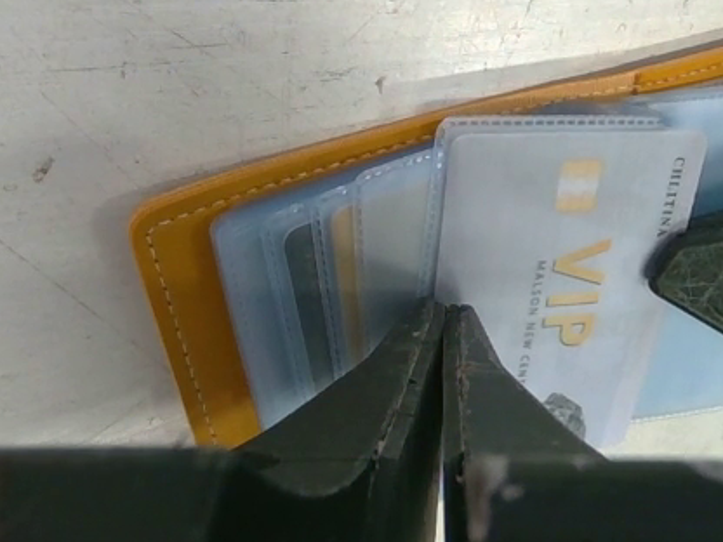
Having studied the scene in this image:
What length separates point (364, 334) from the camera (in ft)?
0.486

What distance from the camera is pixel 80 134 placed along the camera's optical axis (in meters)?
0.117

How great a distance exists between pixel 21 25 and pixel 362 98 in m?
0.052

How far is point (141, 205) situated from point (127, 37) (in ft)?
0.089

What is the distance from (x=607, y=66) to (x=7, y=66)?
10.8cm

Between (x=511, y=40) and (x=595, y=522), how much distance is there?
121 mm

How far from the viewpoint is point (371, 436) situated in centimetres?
8.2

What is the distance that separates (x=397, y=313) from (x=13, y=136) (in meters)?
0.072

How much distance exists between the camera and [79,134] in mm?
117

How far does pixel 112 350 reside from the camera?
139 mm

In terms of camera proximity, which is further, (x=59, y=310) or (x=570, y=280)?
(x=570, y=280)

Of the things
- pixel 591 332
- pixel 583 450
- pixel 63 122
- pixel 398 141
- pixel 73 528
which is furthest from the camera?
pixel 591 332

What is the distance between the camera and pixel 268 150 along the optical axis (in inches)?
5.13

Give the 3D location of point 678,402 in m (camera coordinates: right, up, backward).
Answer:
(0.085, -0.035, -0.193)

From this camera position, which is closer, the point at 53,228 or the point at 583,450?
the point at 583,450

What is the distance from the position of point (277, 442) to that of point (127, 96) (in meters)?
0.062

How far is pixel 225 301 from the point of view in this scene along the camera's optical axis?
0.136 meters

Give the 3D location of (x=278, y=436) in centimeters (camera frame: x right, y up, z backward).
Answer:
(-0.8, -1.8, -8.4)

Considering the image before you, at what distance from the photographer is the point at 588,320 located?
164 millimetres

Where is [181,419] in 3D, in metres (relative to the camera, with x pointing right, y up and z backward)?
(-0.034, -0.029, -0.154)

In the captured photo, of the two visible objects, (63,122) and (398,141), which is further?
(398,141)

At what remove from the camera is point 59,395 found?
0.459ft

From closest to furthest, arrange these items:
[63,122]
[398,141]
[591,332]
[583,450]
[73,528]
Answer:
[73,528]
[583,450]
[63,122]
[398,141]
[591,332]
